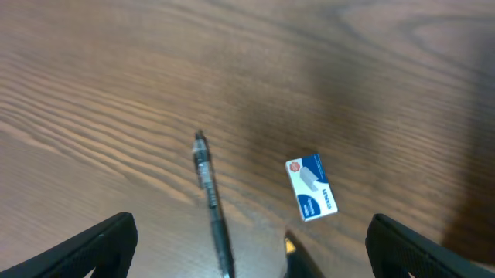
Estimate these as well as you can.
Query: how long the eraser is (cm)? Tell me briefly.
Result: Tip to tip, the eraser measures about 5.2 centimeters.
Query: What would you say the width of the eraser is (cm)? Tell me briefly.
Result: In reality, the eraser is 3.0 centimeters wide.
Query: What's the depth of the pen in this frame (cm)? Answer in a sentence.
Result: The camera's distance to the pen comes out to 24.4 centimeters.
